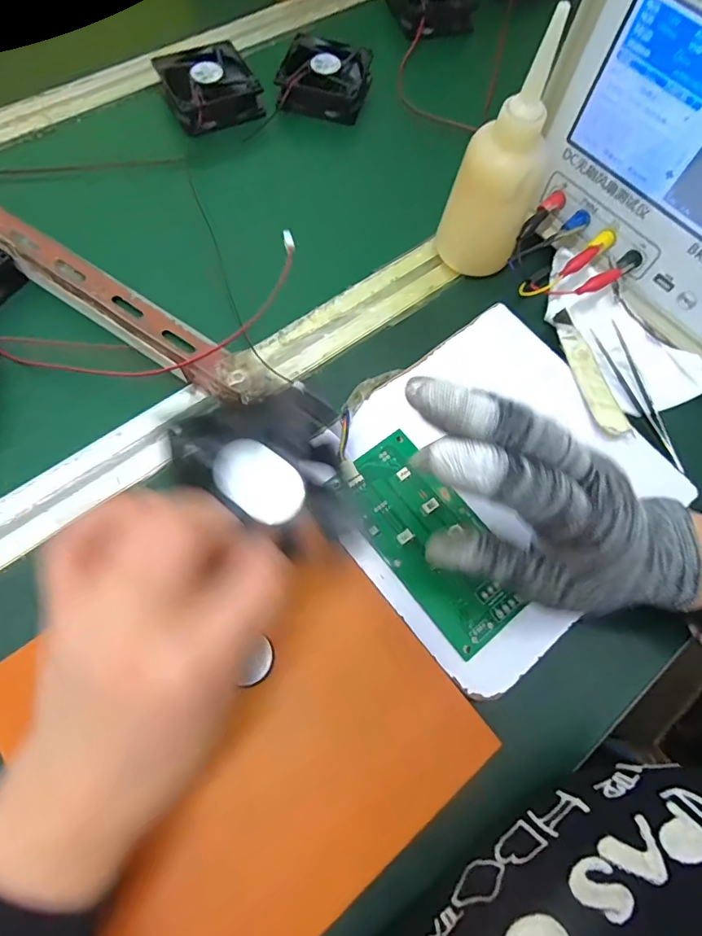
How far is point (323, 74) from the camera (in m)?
0.45
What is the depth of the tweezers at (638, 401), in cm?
35.3
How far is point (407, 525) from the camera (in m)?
0.29
